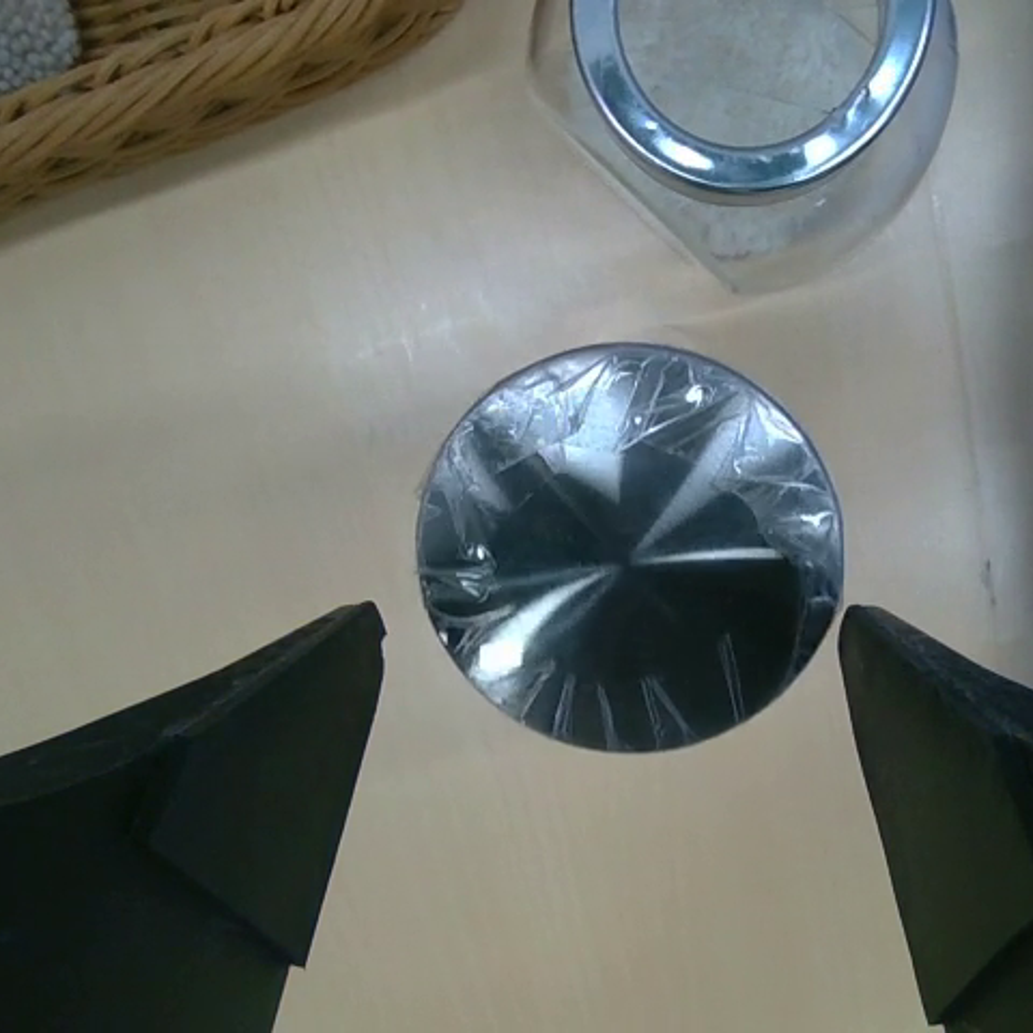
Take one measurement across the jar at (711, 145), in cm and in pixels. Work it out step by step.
Actual size ≈ 11.0 cm
Opposite edges: (579, 145), (937, 145)
Apparent size = 937 − 579 = 358 px
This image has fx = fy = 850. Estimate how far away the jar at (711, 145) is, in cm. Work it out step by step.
Distance = focal length × actual size / apparent size = 850 × 11.0 / 358 = 26.1 cm
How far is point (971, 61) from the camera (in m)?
0.250
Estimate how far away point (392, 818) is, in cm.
33.1
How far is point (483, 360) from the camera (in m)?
0.282
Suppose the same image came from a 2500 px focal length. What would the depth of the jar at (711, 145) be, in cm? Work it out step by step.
Distance = focal length × actual size / apparent size = 2500 × 11.0 / 358 = 76.8 cm
